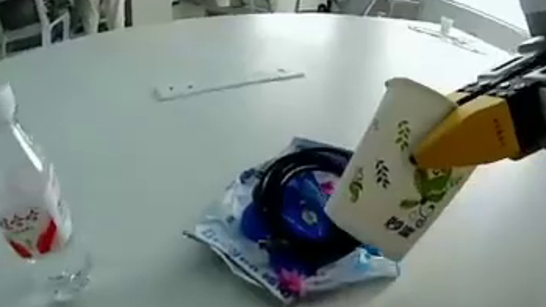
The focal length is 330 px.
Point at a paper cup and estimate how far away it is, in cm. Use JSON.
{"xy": [387, 204], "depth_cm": 15.1}
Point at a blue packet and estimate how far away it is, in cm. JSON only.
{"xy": [230, 227], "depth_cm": 28.5}
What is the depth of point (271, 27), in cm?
95.1
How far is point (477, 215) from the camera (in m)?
0.371
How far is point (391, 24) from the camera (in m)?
1.386
